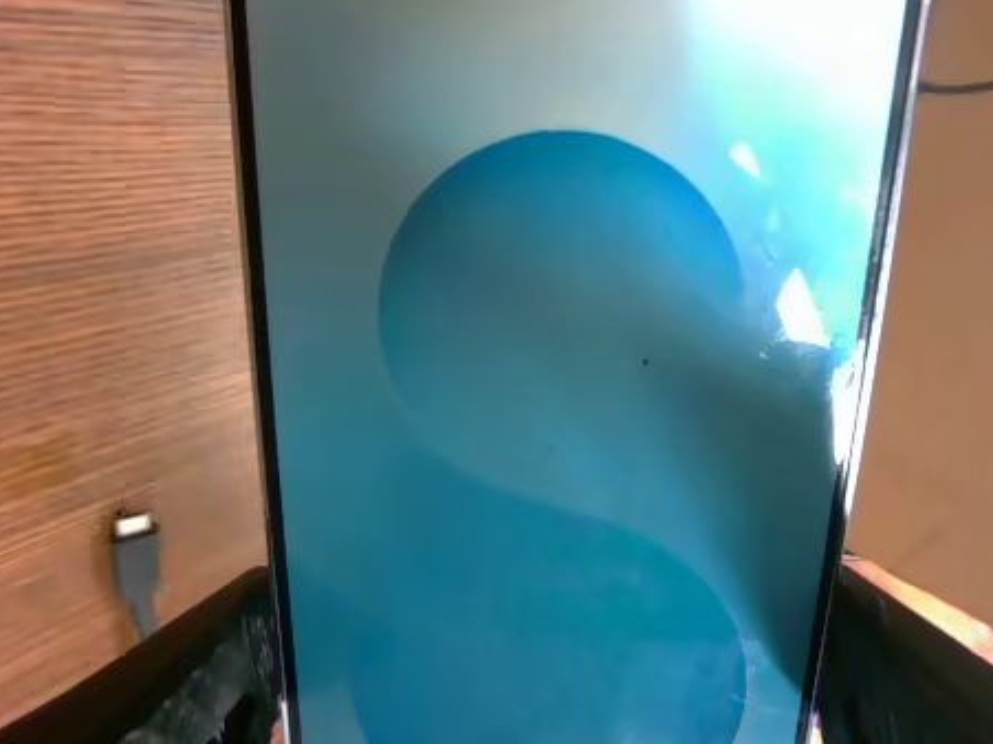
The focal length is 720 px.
[request] The gripper should point straight at the phone at (571, 139). How far must it move in each in-plane direction? Measure in cm.
[reply] 0.3 centimeters right and 5.9 centimeters up.
[request] How far forward is the phone at (571, 139), measured from the fingertips along where the gripper points? Measure in cm.
[reply] 0.6 centimeters or so.
